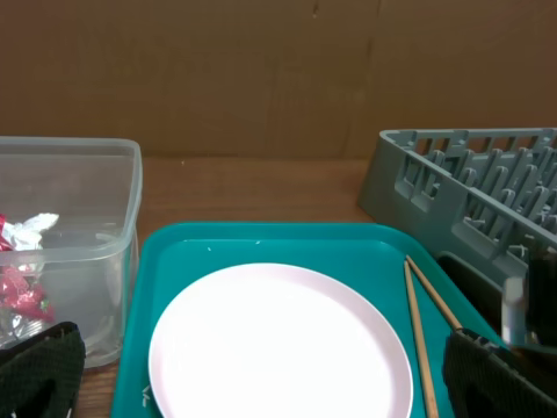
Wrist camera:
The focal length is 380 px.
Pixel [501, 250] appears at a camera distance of 354 millimeters.
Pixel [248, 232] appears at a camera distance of 416 millimeters.
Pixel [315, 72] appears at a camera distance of 581 millimeters.
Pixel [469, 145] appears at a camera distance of 568 millimeters.
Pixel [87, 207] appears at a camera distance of 378 millimeters.
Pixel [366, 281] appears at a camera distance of 383 millimeters.
